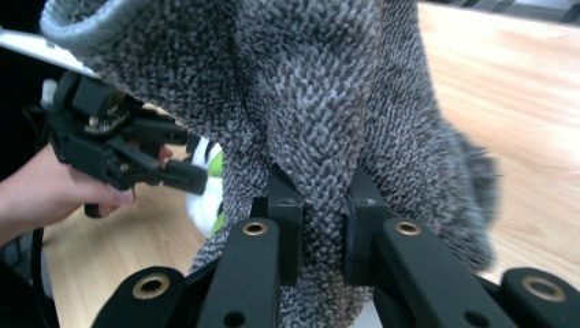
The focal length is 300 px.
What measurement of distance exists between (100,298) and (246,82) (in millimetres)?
317

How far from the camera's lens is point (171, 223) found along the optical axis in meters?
0.326

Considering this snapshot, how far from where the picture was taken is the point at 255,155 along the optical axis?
9.6 cm

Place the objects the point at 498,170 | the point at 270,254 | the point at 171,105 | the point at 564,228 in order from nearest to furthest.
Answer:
1. the point at 270,254
2. the point at 171,105
3. the point at 564,228
4. the point at 498,170

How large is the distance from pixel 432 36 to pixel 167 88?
15.81 inches

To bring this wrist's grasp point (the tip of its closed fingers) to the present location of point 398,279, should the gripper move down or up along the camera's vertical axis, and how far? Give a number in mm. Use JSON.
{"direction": "down", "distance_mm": 17}

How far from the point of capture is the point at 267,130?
8.8 cm

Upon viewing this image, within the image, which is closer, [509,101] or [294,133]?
[294,133]

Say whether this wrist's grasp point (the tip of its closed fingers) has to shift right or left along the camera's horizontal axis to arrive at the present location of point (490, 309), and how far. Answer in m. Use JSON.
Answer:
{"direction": "right", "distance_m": 0.024}

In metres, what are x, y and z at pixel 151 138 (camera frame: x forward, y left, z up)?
(0.280, 0.131, 0.024)

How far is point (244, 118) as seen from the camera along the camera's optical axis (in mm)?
92

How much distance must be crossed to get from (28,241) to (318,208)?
45.2cm

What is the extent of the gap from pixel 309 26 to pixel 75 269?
383 millimetres

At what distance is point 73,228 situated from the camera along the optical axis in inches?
14.43

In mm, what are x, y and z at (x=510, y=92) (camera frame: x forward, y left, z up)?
(298, -224, 72)

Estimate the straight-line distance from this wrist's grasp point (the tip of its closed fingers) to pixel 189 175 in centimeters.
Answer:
15.6

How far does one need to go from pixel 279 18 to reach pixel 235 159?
0.045 m

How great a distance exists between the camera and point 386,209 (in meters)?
0.073

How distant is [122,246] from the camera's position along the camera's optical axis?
327 millimetres

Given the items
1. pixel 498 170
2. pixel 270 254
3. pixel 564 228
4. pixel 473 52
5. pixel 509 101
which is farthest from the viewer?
pixel 473 52

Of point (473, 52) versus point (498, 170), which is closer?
point (498, 170)

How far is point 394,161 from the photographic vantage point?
100 mm

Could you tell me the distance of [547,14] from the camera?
124.0 cm

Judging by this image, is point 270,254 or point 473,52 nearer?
point 270,254

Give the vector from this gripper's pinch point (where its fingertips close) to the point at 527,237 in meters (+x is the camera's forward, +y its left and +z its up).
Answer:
(0.107, -0.168, -0.048)

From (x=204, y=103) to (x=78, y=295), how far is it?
13.07 inches

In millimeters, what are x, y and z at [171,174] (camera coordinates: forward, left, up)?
(239, 95, -9)
